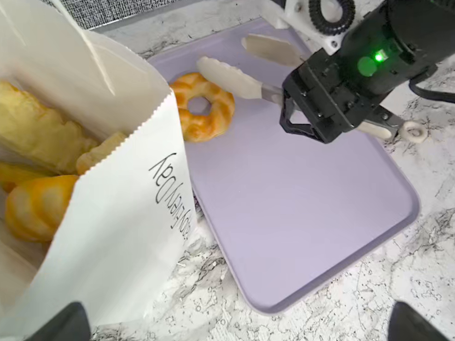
**Does the paper bag located at (114, 195) lie left or right of the jaws?**
left

**Give the vertical distance between the gripper's pointing direction and the paper bag located at (114, 195) in the hand-mounted camera view. I need it in centimeters. Digits only. Positive means down.**
-0.3

**In the direction the gripper is pointing, how far off is the paper bag located at (114, 195) (centimeters)? Digits only.**
5.7

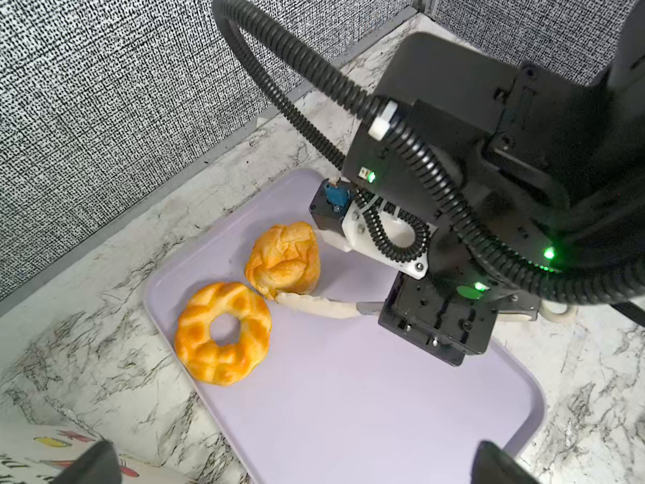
**In the direction the gripper is pointing, how far off is the fake bread roll (centimeters)? Digits only.**
28.2

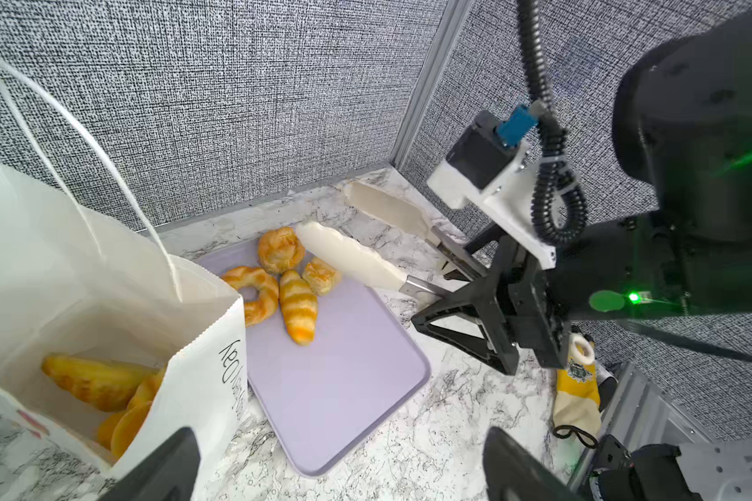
**In the direction the gripper is pointing, how far off is the striped croissant located at (297, 305) (centimeters)? Digits only.**
35.1

